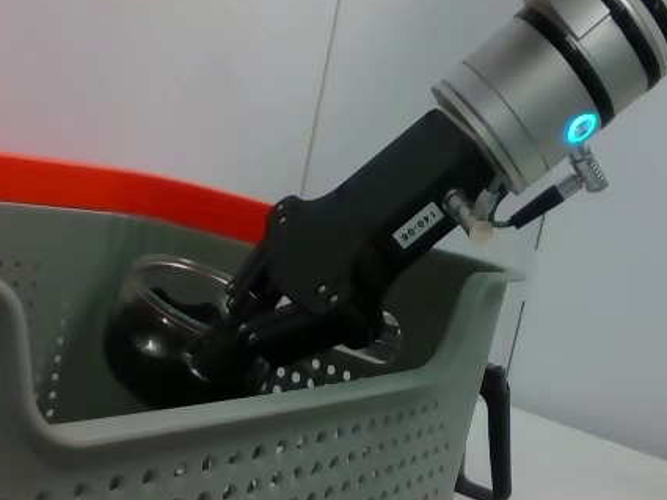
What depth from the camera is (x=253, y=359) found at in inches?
15.70

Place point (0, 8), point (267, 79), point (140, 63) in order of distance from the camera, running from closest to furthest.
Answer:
point (0, 8) < point (140, 63) < point (267, 79)

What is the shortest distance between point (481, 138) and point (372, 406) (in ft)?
0.369

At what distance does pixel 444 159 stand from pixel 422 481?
0.421ft

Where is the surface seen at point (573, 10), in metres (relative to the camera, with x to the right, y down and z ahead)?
(0.090, -0.090, 0.358)

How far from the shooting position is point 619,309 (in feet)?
3.194

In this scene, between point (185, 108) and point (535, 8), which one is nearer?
point (535, 8)

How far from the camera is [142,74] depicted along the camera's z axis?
55.7cm

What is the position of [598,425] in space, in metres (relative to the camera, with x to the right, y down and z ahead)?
(0.276, 0.183, 0.981)

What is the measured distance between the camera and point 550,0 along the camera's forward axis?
363mm

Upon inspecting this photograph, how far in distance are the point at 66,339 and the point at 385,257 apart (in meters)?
0.230

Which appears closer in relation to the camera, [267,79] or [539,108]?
[539,108]

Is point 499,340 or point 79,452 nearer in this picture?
point 79,452

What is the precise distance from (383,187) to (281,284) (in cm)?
5.7

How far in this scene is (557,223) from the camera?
1012 mm

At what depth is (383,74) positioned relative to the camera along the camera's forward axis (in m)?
0.742

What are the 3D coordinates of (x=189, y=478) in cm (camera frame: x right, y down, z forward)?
(-3.8, 6.0, 25.2)

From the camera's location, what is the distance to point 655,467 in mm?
869

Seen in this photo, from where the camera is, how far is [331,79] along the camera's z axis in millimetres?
693

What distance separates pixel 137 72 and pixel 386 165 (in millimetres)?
229

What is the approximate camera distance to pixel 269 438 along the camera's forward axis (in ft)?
0.903

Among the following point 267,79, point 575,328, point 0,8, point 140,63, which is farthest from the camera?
point 575,328

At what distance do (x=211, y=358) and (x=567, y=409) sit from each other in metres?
0.682
